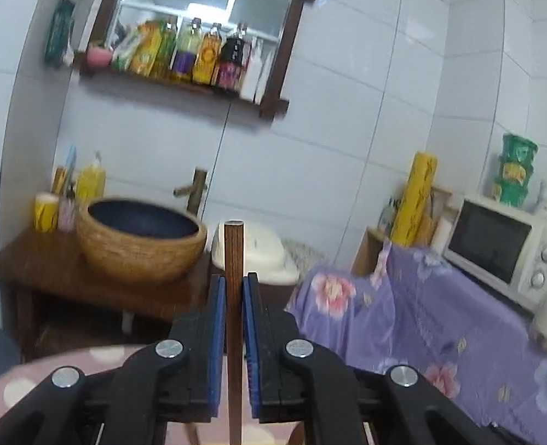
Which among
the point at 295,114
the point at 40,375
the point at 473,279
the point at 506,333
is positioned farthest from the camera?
the point at 295,114

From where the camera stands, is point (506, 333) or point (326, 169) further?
point (326, 169)

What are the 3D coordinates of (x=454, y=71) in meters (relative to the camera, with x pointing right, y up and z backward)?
(0.827, 0.643, -1.231)

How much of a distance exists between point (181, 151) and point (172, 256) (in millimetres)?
468

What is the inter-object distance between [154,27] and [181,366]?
112.0 cm

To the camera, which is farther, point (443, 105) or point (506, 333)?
point (443, 105)

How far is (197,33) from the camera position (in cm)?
95.6

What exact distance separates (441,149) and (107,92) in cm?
134.1

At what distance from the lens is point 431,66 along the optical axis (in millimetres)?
1289

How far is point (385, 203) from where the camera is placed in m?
1.419

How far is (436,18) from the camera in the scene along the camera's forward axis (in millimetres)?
1229

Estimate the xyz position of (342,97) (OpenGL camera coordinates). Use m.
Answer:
(0.278, 0.478, -1.227)

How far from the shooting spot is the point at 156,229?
1.033 meters

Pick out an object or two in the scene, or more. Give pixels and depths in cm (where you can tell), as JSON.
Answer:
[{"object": "microwave", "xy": [502, 246], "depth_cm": 85.5}, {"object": "brown wooden chopstick", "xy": [234, 356]}, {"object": "woven basin", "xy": [140, 246], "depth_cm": 75.5}]

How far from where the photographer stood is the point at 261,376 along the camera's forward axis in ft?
0.250

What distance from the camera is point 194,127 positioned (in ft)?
3.668

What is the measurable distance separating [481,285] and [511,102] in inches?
28.25

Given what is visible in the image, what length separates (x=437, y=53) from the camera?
128.0cm
